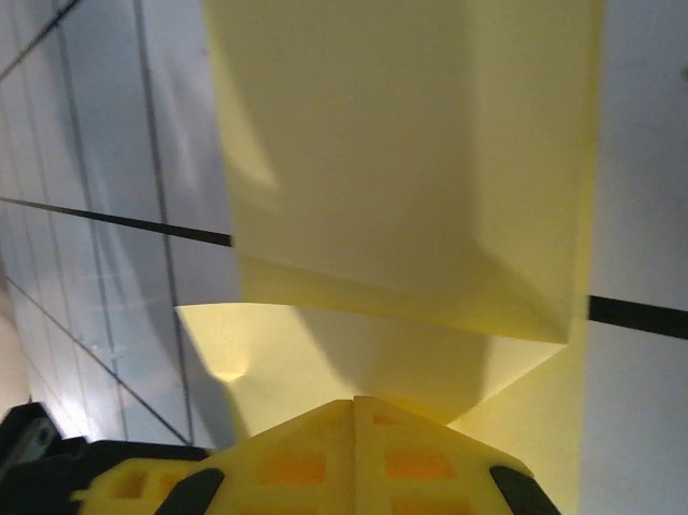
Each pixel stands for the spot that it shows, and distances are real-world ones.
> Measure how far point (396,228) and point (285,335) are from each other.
52 mm
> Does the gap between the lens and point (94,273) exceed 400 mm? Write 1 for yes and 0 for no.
0
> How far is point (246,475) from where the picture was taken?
62 mm
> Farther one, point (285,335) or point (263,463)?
point (285,335)
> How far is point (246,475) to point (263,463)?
6 mm
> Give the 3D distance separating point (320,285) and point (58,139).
236 mm
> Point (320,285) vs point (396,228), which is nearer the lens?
point (396,228)
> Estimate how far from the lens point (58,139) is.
259 mm
